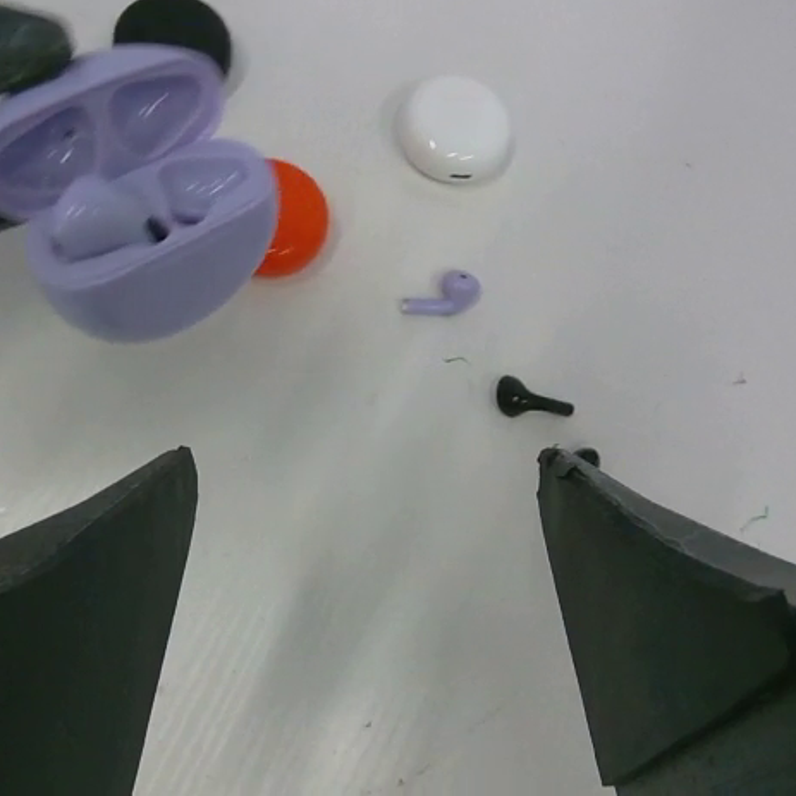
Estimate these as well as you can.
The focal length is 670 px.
Rotate this picture by 180°. Which side is the lilac earbud at (461, 287) on relative to the red disc at (303, 210), left or right?
Answer:
left
Suppose a robot drags the lilac charging case at (131, 116) a little to the left. Relative to the image, is that away from the centre or toward the centre?
Answer:
away from the centre
Which side edge, right or left, would the black disc at (181, 21) leave the frame through if it took the longest horizontal path out?
Answer:
right
If your gaze crosses the photo side to side and lands on the lilac earbud at (461, 287) later than the black disc at (181, 21), which edge is it heading toward, right or left?
Answer:
right
